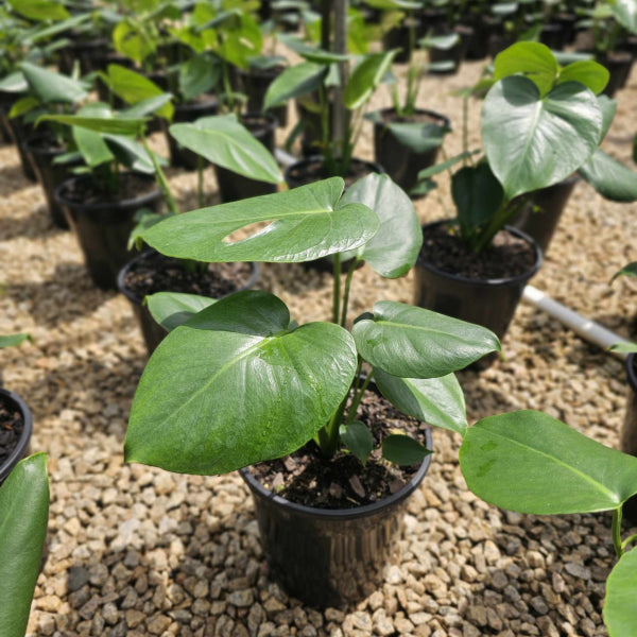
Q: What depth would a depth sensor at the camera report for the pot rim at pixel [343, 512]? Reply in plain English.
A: Seen from the camera, the pot rim at pixel [343, 512] lies at a depth of 79.1 cm.
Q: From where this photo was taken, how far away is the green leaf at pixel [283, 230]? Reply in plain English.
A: The estimated depth of the green leaf at pixel [283, 230] from the camera is 69.5 cm.
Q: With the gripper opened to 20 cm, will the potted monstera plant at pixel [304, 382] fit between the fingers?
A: No.
